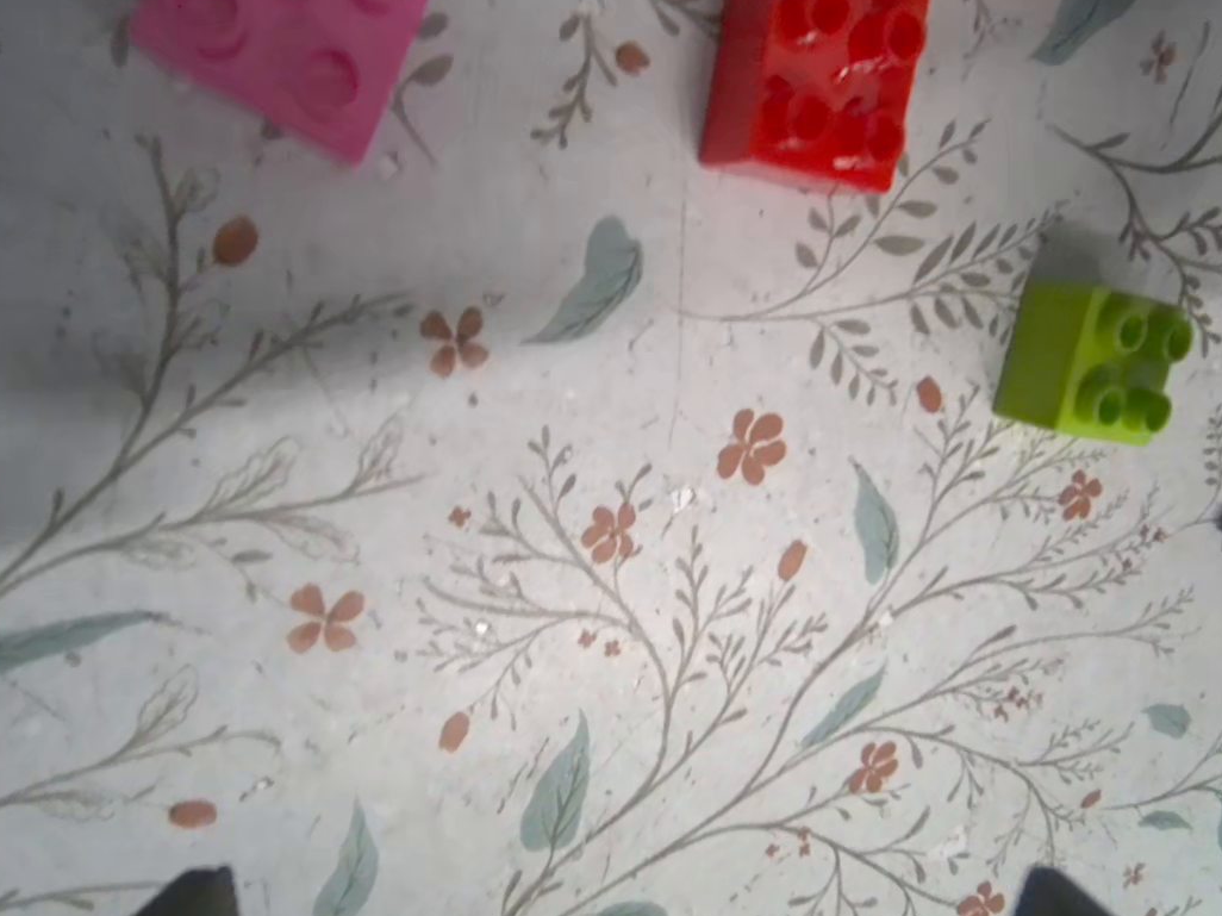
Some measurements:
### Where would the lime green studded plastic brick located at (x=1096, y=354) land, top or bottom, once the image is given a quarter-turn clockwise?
bottom

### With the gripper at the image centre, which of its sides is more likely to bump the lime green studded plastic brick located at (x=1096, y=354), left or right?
right

